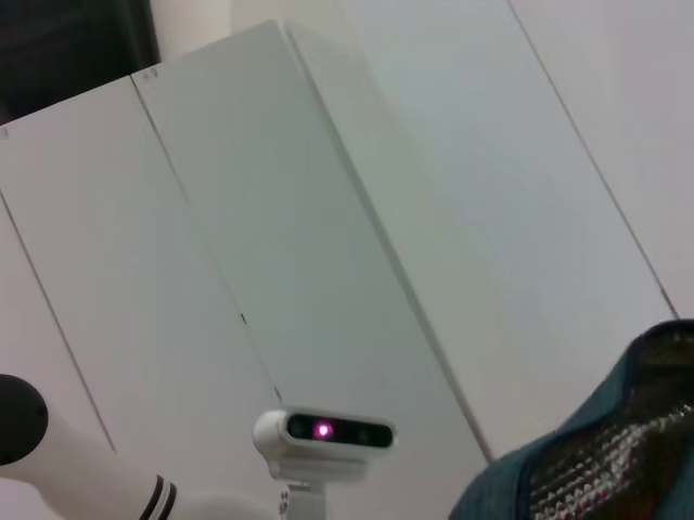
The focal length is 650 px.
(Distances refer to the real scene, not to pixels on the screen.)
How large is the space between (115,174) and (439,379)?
899 millimetres

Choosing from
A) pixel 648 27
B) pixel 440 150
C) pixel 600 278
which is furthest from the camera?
pixel 440 150

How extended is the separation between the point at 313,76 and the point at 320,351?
2.097ft

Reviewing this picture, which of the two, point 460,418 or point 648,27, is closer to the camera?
point 648,27

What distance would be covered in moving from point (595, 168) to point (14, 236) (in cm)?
128.8

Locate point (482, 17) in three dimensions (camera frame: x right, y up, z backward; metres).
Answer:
(0.137, 0.263, -0.712)

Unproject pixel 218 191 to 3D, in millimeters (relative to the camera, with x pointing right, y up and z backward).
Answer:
(-315, 164, -1522)

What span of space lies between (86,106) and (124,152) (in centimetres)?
12.8

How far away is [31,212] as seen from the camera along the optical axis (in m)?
1.462

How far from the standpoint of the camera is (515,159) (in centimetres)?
78.1

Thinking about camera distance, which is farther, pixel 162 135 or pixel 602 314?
pixel 162 135

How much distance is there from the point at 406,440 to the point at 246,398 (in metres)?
0.403

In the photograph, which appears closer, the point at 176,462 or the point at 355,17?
the point at 355,17

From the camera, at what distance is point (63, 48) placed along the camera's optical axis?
3824 millimetres

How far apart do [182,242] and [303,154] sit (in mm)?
345

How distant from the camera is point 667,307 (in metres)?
0.659

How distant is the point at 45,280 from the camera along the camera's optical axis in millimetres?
1469

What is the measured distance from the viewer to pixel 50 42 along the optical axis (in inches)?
147.42

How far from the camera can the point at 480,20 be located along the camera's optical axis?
28.22 inches

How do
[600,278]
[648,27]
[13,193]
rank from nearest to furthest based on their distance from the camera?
1. [648,27]
2. [600,278]
3. [13,193]

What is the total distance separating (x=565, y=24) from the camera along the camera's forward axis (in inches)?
23.66

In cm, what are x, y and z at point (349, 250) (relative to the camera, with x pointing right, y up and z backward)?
(-1.1, 2.7, -156.1)

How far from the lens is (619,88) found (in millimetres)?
576
